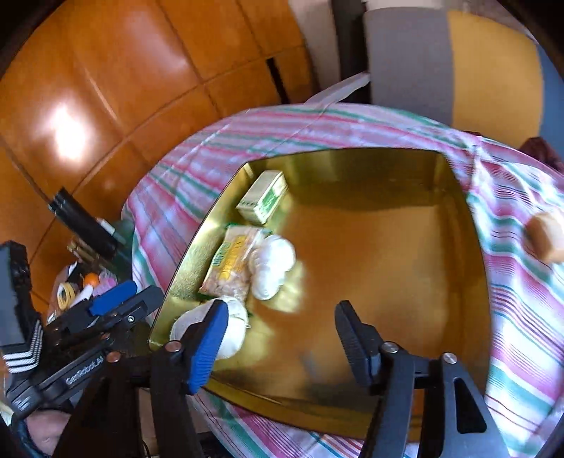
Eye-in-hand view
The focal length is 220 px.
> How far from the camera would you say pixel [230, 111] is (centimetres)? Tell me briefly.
Pixel [230, 111] sits 84.8 centimeters from the camera.
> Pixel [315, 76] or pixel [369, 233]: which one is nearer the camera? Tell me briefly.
Of pixel [369, 233] and pixel [315, 76], the one nearer the lens is pixel [369, 233].
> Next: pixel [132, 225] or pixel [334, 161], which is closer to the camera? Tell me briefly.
The nearer to the camera, of pixel [132, 225] and pixel [334, 161], is pixel [334, 161].
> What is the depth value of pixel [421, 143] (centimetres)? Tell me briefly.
Pixel [421, 143] appears at a camera distance of 27.8 centimeters.
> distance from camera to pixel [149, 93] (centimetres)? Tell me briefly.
The range from the camera to pixel [149, 93] is 55.6 centimeters.
